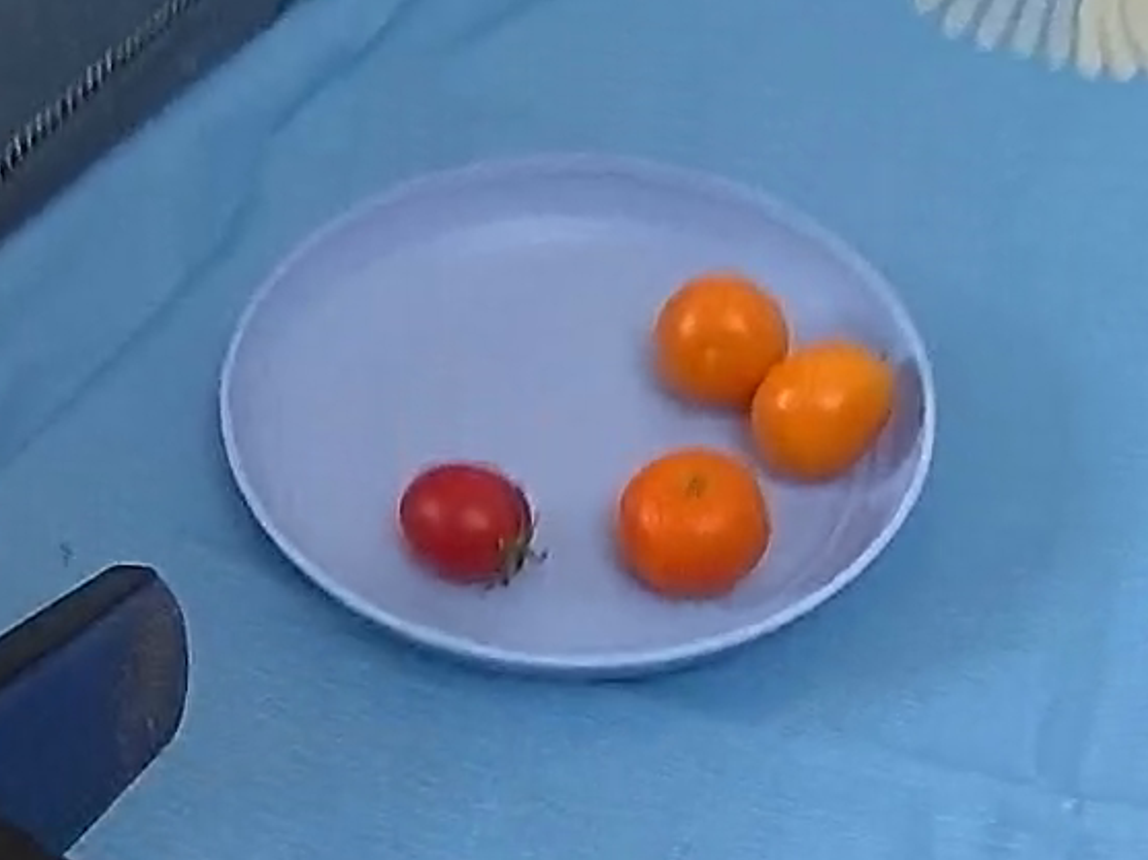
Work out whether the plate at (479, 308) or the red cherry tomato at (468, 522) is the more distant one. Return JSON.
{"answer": "plate"}
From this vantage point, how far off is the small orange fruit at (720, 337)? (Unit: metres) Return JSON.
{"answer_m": 0.426}
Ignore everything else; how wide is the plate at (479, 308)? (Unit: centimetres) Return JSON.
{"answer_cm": 19.0}
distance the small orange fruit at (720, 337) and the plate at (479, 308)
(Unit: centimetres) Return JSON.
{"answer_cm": 7.7}
